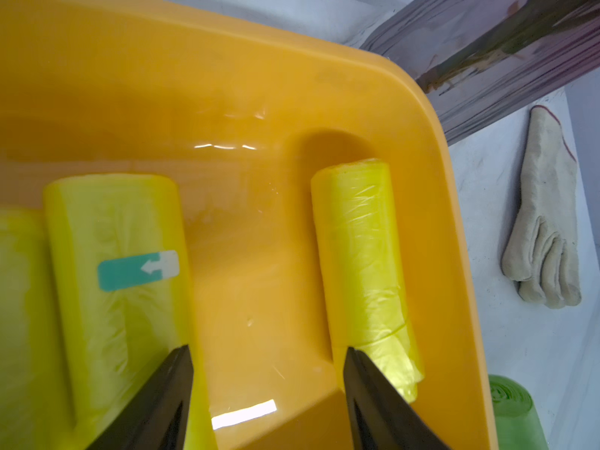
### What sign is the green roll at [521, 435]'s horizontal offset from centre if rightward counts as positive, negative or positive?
positive

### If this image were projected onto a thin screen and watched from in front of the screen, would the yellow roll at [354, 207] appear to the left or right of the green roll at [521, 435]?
left

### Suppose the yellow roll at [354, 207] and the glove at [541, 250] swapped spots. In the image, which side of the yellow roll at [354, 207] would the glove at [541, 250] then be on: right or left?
left

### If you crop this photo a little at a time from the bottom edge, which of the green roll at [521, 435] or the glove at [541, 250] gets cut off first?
the green roll

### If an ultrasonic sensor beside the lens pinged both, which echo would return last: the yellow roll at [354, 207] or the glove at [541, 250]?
the glove

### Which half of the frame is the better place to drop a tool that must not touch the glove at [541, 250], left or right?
left

